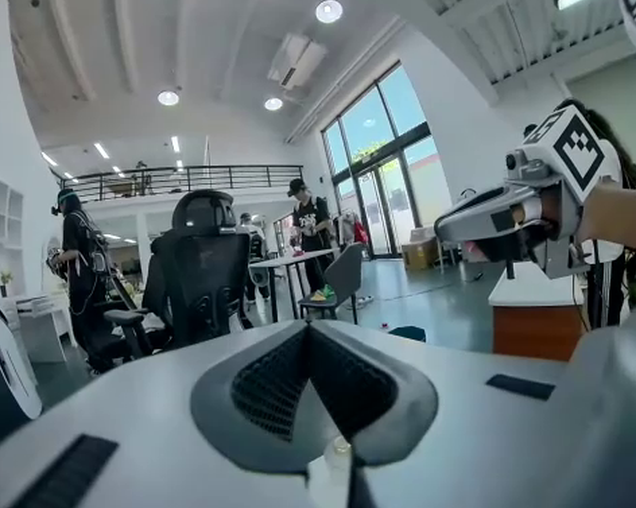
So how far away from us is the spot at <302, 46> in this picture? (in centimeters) approx. 295.8 cm
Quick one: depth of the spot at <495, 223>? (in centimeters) approx. 15.3 cm
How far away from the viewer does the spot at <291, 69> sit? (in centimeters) approx. 324.4 cm
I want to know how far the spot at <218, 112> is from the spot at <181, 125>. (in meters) approx. 1.180 m
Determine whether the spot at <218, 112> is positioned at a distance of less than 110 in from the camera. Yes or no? no
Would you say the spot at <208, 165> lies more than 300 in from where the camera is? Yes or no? no
